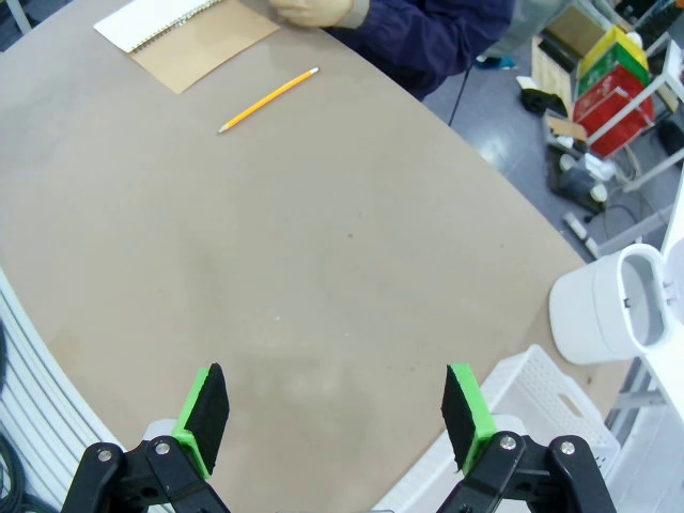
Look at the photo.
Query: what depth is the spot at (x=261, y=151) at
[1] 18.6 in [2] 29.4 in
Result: [1]
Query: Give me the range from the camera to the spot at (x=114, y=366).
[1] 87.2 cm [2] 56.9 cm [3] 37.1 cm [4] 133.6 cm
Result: [3]
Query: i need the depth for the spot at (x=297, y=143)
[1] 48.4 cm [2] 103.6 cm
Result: [1]
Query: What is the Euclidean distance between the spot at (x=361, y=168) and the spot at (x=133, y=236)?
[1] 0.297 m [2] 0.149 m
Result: [1]
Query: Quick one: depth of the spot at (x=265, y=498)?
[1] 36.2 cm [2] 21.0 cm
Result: [1]
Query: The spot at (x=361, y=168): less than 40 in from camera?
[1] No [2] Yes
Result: [2]
